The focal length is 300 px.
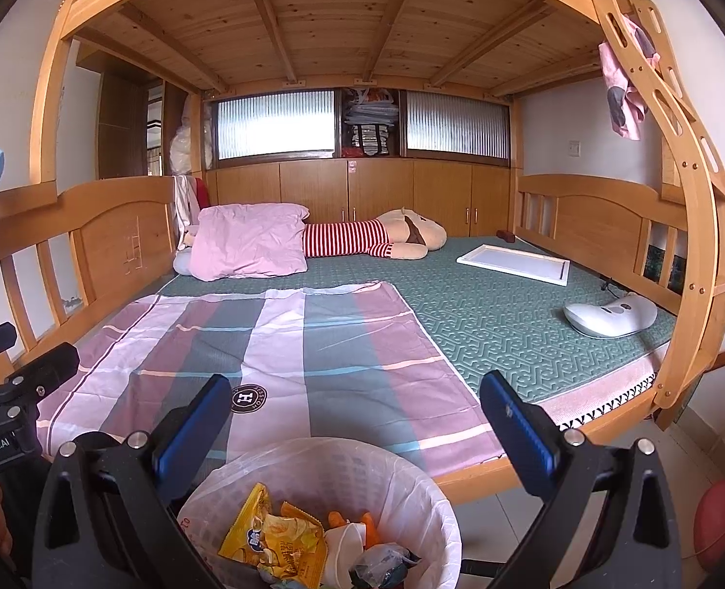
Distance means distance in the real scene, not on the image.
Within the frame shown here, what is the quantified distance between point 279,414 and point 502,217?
184.7 centimetres

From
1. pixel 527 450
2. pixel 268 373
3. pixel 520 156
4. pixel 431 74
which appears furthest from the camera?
pixel 520 156

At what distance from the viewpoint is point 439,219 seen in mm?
1748

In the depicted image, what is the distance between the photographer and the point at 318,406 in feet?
1.566

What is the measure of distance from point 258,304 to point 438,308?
0.529 metres

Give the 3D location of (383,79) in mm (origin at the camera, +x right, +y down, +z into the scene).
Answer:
(123, -1197, 1358)

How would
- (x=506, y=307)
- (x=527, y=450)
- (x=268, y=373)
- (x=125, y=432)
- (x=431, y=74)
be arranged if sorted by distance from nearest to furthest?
1. (x=527, y=450)
2. (x=125, y=432)
3. (x=268, y=373)
4. (x=506, y=307)
5. (x=431, y=74)

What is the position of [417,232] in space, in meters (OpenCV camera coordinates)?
(0.258, -0.289, 1.365)

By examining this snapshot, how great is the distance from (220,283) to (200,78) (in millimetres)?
1075

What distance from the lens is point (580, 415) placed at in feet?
1.345

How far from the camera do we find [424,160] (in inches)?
63.38

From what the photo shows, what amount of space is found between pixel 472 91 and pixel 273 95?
1.194 m

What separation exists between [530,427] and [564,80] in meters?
1.781

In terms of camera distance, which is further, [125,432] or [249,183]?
[249,183]

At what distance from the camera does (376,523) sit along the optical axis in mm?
305

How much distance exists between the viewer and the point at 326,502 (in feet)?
1.114

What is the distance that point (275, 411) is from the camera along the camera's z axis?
0.462m

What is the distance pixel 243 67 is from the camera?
3.463ft

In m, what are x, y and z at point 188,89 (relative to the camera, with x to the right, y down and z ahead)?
(-0.927, -1.092, 1.118)

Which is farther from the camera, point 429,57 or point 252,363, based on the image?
point 429,57

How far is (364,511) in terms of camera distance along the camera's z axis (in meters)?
0.323

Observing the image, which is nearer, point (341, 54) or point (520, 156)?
point (341, 54)

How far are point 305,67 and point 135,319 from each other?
1.373 m
